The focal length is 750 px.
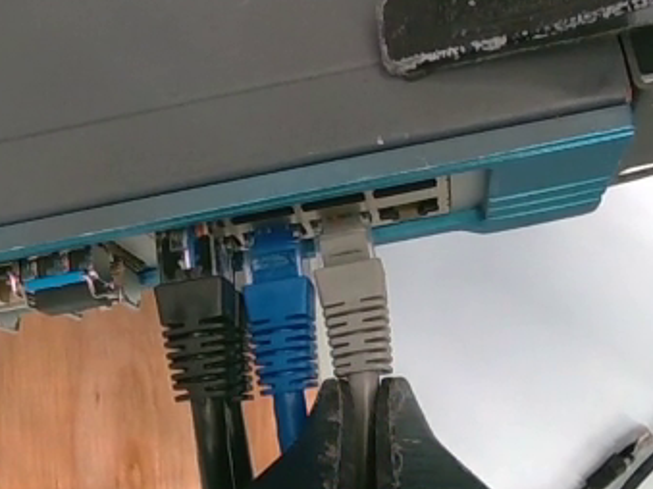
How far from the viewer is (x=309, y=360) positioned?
14.6 cm

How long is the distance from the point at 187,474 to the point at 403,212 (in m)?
0.309

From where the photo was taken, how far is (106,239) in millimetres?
139

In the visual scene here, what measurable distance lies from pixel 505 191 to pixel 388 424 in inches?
2.20

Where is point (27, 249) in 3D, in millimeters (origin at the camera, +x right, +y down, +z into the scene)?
(-53, 1, 139)

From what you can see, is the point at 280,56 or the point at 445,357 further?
the point at 445,357

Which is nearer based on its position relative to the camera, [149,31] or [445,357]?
[149,31]

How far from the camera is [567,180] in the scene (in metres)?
0.143

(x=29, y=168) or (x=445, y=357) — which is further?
(x=445, y=357)

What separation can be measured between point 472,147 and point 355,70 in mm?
25

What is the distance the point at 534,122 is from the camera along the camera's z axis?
0.420 ft

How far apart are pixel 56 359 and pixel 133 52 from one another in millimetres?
352

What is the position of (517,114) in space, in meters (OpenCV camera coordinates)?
(0.032, -0.022, 0.127)

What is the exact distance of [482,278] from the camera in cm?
42.7

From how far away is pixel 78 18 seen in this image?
0.483ft

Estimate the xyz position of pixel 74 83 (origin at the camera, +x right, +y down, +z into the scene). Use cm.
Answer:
(-4.6, -2.9, 14.3)

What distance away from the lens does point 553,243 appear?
42.5cm

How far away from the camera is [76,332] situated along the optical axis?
0.458m

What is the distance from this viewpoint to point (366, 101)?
0.132 metres

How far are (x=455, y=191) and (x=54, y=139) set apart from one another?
0.075 metres

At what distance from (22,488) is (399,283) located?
0.816 ft
